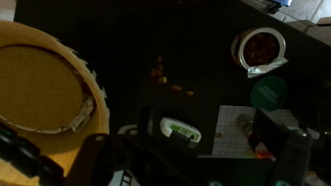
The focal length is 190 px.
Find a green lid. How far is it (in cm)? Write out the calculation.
Position in the image: (269, 93)
Endpoints: (251, 88), (286, 97)
Size in pixels = √((286 - 251)² + (97 - 88)²) = 36 px
True size ≈ 8.5 cm
Distance from the camera = focal length × true size / size in pixels = 190 × 8.5 / 36 = 44.9 cm
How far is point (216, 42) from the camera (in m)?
0.418
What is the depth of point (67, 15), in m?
0.414
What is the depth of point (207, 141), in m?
0.494
